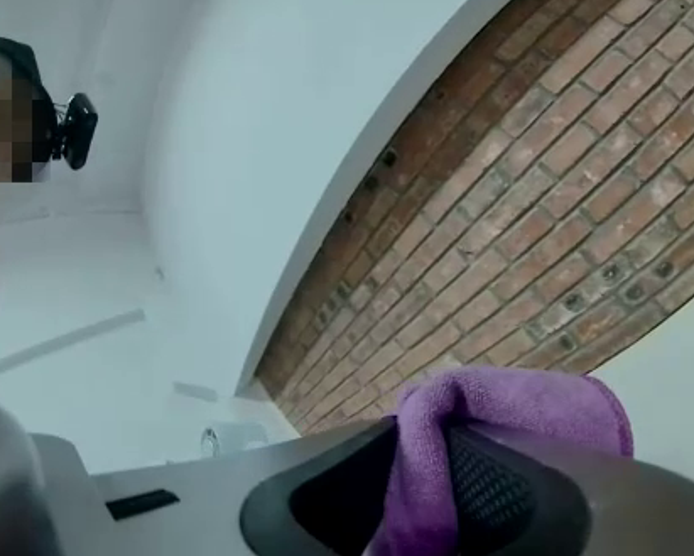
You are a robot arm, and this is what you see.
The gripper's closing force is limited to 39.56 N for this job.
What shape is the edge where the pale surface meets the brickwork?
It is a long, smooth curve, like an arch.
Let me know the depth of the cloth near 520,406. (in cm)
7.7 cm
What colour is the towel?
Purple
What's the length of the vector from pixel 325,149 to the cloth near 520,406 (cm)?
56.7 cm
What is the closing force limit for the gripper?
39.56 N
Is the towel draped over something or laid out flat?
Draped over something
